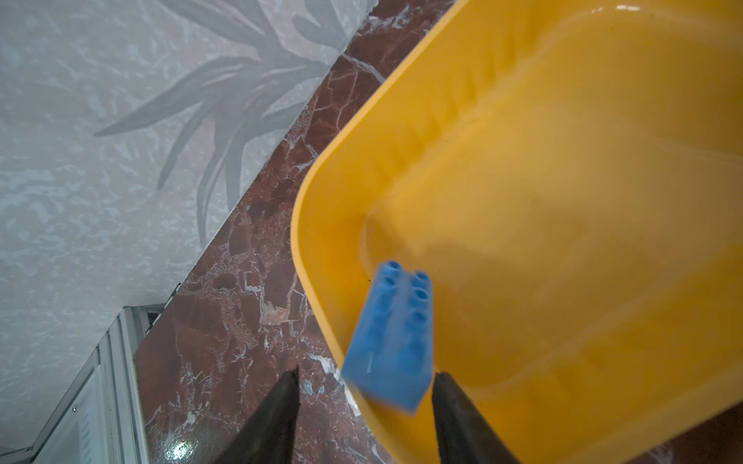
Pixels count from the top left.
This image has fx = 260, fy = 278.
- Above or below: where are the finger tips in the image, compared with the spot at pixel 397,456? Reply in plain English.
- The finger tips appear above the spot at pixel 397,456 in the image.
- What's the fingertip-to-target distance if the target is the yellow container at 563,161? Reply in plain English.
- The separation between the fingertips and the yellow container at 563,161 measures 15.6 cm.
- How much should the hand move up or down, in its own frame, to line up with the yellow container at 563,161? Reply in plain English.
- The TCP, moving up or down in the gripper frame to center on the yellow container at 563,161, needs to go 5.5 cm up.
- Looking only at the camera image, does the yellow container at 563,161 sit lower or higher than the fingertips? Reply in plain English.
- In the camera image, the yellow container at 563,161 appears higher than the fingertips.
